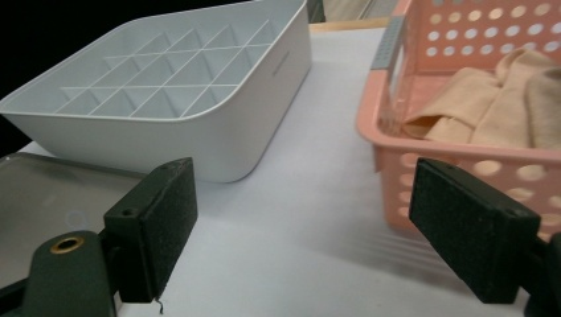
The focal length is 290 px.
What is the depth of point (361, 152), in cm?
24.0
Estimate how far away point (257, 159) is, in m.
0.25
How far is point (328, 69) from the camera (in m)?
0.35
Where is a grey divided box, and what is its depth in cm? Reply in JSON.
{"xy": [230, 132], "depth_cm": 21.4}
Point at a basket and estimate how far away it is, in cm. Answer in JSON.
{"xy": [397, 152], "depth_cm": 13.4}
